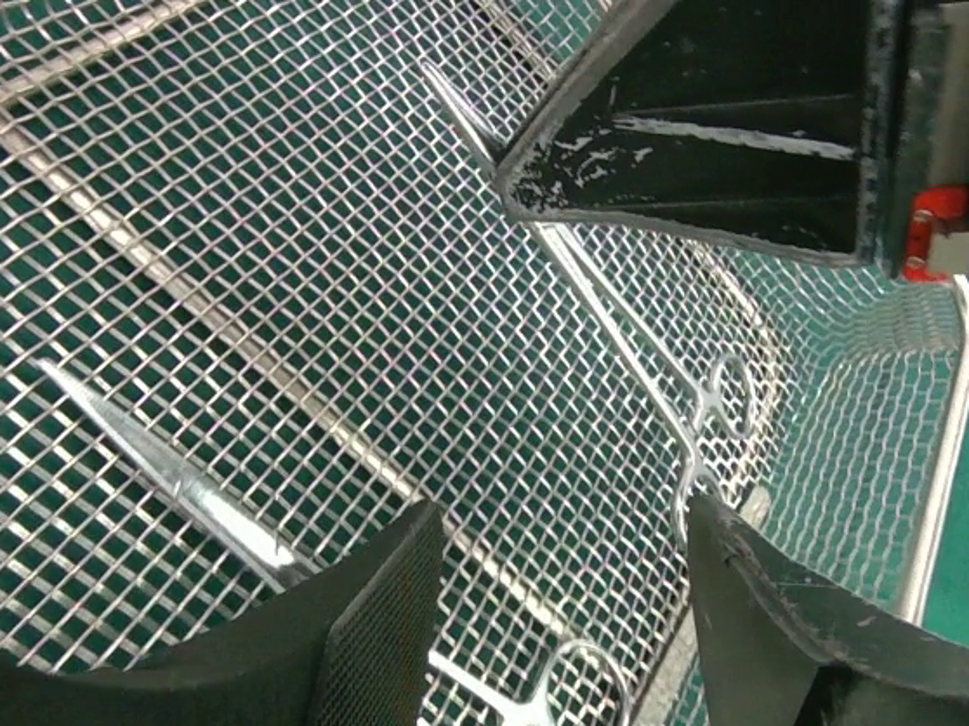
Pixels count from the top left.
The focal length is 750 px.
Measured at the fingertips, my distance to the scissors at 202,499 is 7.6 cm.
